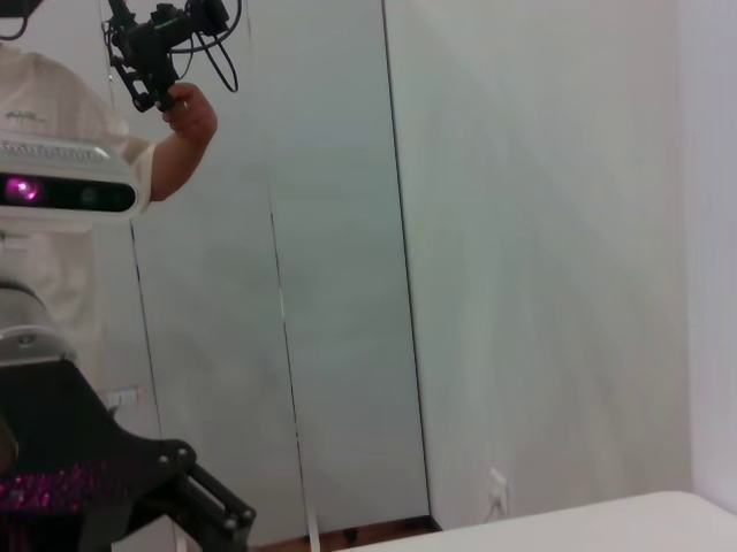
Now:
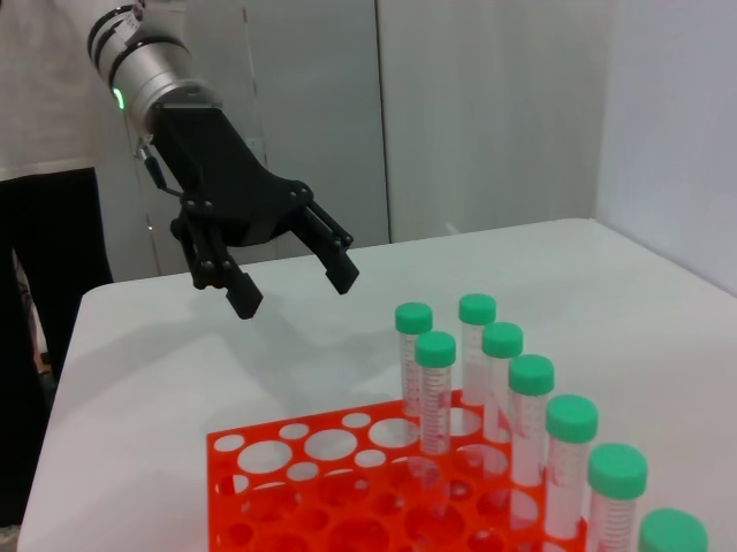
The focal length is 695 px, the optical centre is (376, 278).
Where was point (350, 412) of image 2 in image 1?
out of view
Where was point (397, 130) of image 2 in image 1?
[435, 372]
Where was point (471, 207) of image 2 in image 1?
[526, 461]
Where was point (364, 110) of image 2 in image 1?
[398, 353]
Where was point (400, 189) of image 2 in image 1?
[441, 436]
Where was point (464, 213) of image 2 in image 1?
[518, 467]
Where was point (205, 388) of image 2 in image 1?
out of view
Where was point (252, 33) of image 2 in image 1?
[283, 282]
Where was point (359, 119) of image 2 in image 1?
[393, 361]
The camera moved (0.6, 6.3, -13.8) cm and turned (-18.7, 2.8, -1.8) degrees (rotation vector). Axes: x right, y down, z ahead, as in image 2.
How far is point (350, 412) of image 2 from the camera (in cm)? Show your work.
Match in image 1: out of view, so can't triangulate
Estimated depth ≈ 42.4 cm
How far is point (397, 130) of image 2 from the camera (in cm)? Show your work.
Match in image 1: (435, 372)
Lens distortion: small
With the camera's turn undone = (435, 372) rotated by (18.7, -2.8, 1.8) degrees = (402, 144)
Parallax in y = 144 - 130 = 14 px
Pixels from centre = 144 - 278 = -134 px
Depth = (focal length × move down - pixels from centre × move ahead) / parallax = (695 × 6.3 - (-134) × (-13.8)) / 14 = (4378.5 - 1849.2) / 14 = 2529.3 / 14 = 180.7 cm
